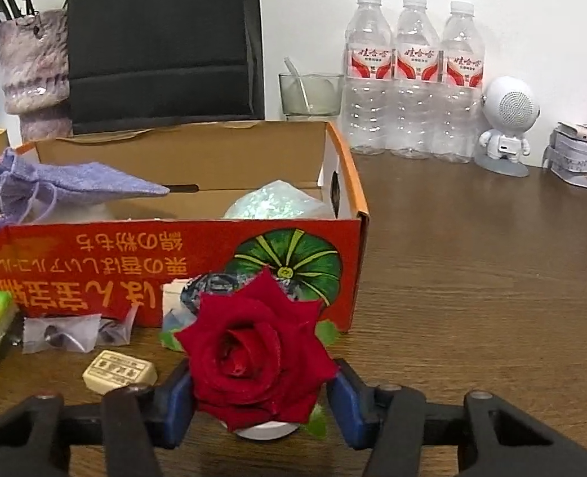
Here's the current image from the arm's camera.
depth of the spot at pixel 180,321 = 19.1 cm.
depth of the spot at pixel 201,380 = 11.9 cm.
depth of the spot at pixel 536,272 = 29.0 cm.
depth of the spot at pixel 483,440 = 6.8 cm.
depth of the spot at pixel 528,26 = 48.5 cm.
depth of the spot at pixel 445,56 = 48.7 cm.
